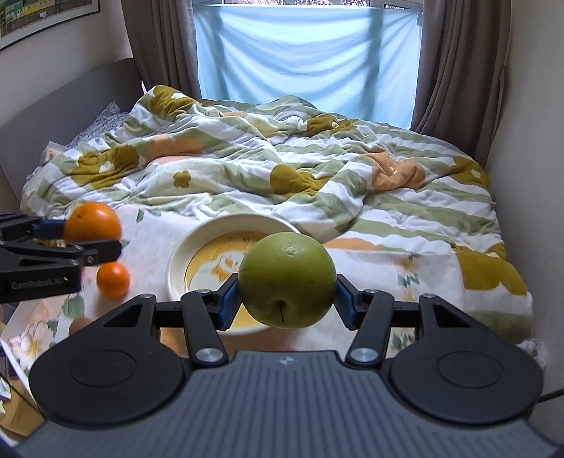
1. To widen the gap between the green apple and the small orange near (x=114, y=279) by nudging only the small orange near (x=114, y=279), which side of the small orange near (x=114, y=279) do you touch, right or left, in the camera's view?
right
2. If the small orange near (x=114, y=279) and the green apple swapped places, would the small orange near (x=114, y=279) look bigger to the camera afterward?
yes
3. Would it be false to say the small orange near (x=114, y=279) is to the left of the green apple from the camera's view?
no
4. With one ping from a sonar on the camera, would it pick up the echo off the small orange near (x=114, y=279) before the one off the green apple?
no
